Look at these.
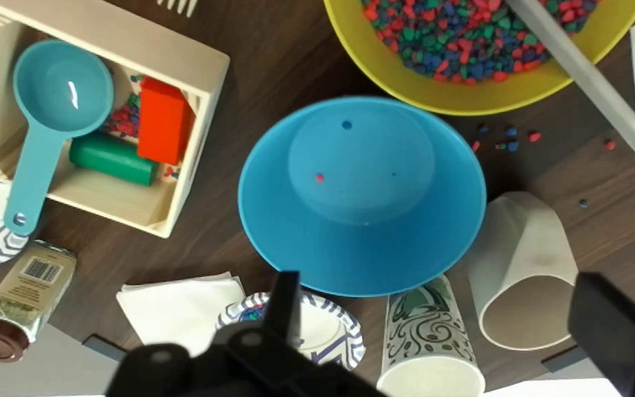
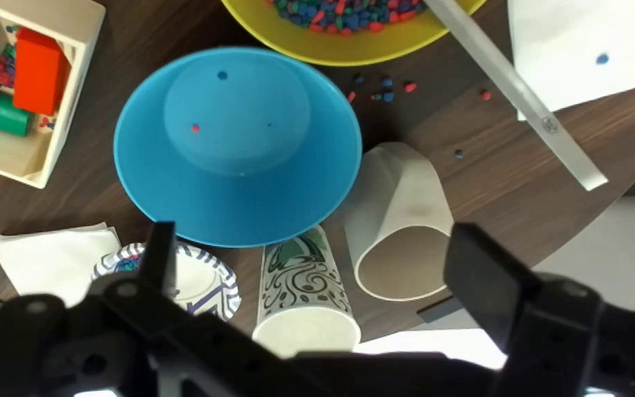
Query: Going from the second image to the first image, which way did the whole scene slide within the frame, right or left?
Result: Right.
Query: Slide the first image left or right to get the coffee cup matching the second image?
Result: Left.
